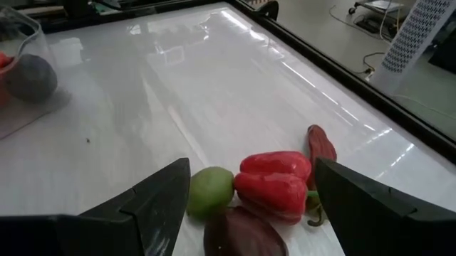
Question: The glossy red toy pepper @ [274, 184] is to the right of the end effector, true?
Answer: yes

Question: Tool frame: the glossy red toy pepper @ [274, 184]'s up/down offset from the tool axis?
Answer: down by 6.4cm

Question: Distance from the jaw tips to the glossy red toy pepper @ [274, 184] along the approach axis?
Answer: around 8.3cm

